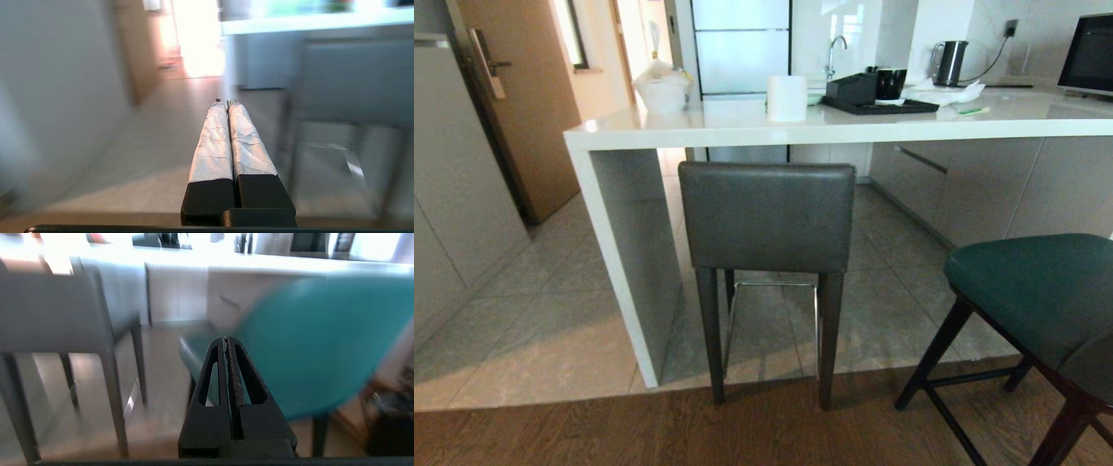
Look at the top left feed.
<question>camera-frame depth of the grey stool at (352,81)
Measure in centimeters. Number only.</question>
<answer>61</answer>
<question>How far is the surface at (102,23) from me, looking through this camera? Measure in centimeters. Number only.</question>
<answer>168</answer>
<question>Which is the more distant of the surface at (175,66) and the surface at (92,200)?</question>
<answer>surface at (175,66)</answer>
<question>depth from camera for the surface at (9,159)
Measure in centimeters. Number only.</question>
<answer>101</answer>
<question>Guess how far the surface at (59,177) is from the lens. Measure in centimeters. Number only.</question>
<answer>122</answer>
